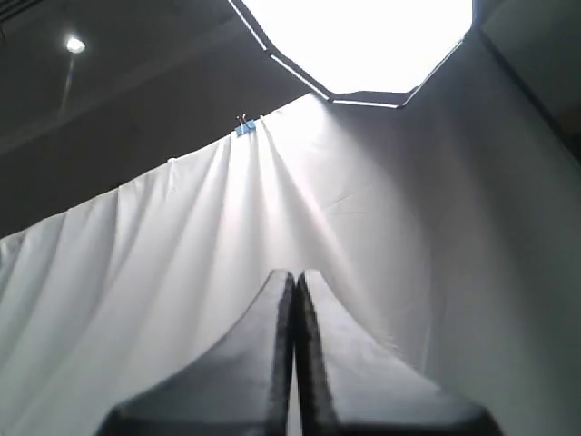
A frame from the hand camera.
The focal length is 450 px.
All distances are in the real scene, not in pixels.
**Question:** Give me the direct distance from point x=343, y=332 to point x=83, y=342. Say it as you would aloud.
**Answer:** one hundred nine centimetres

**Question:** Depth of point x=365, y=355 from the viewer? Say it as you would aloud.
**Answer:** seven centimetres

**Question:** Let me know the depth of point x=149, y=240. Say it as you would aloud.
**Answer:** one hundred seven centimetres

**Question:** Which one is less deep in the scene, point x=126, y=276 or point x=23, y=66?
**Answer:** point x=126, y=276

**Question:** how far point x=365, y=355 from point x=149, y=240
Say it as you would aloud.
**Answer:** one hundred six centimetres

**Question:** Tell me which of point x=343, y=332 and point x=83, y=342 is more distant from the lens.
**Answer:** point x=83, y=342

